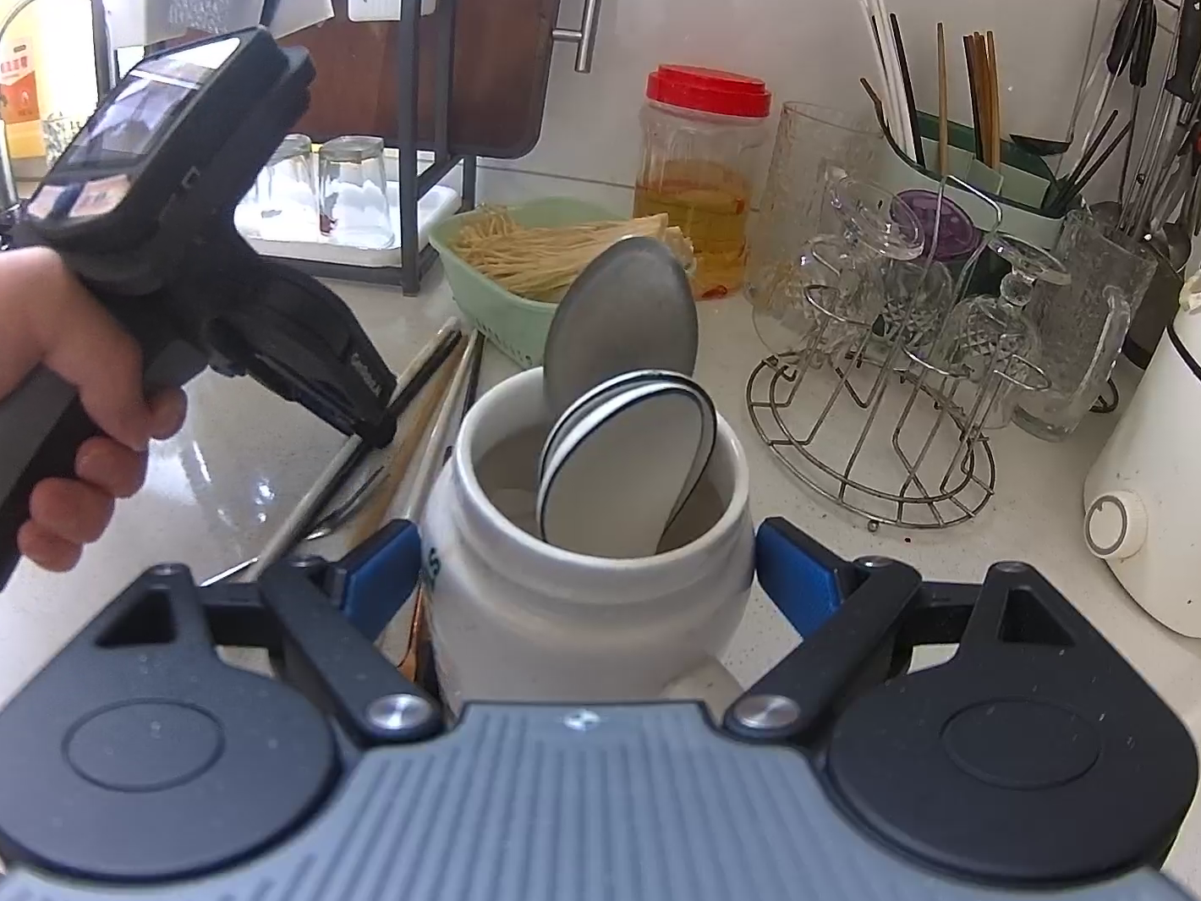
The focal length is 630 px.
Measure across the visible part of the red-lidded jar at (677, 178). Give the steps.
Actual size ≈ 8.5 cm
Edge pixels: (638, 172), (751, 190)
Size in pixels = √((751 − 638)² + (190 − 172)²) = 114 px
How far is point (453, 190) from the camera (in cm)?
54.4
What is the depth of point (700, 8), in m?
0.43
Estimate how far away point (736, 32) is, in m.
0.44
